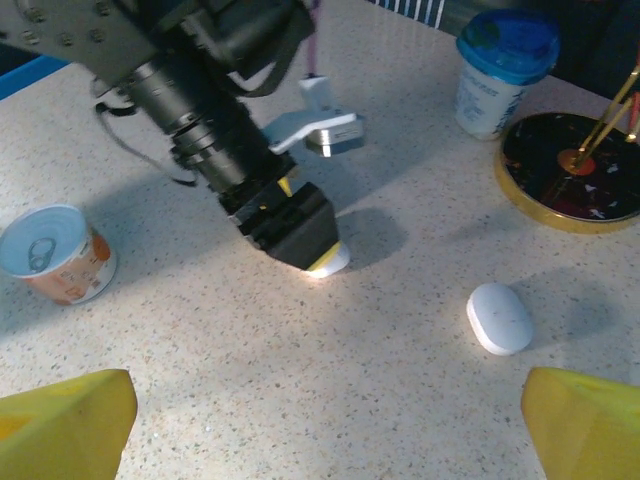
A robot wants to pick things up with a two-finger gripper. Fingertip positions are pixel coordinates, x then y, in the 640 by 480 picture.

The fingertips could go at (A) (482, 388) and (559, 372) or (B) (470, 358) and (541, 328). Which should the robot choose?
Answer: B

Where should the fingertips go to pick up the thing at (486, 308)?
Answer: [[479, 276], [523, 373]]

